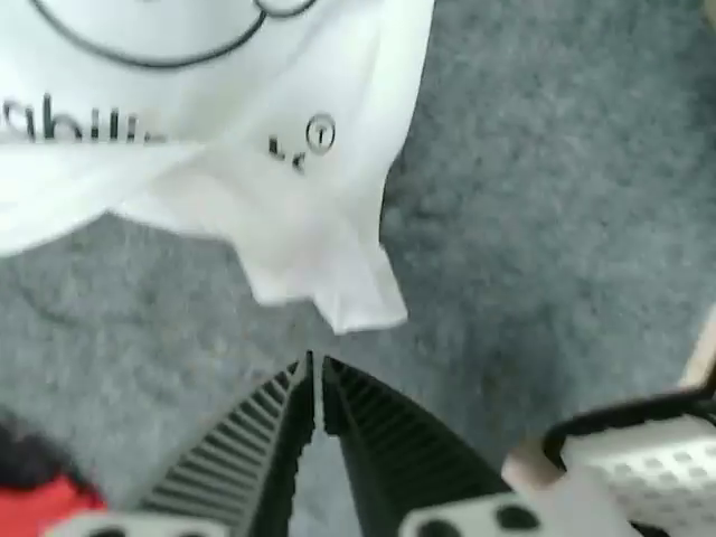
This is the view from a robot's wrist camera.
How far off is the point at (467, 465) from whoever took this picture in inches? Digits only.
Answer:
3.4
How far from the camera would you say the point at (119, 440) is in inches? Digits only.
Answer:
8.5
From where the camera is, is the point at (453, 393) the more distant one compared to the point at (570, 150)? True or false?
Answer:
True.
